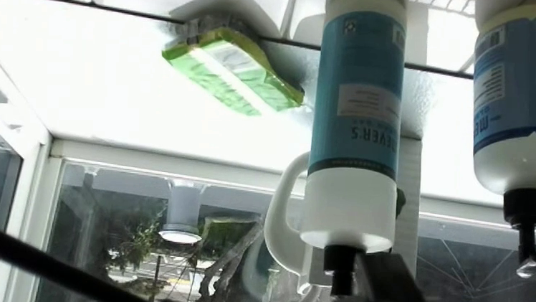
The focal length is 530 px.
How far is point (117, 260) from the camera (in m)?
0.72
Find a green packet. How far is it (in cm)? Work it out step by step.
Position in the image: (233, 70)
Endpoints: (182, 26), (292, 108)
Size in pixels = √((292 − 182)² + (108 − 26)²) = 137 px
Physical size ≈ 12.2 cm
Depth = focal length × physical size / size in pixels = 530 × 12.2 / 137 = 47.2 cm
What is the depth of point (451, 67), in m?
0.44
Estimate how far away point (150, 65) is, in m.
0.48
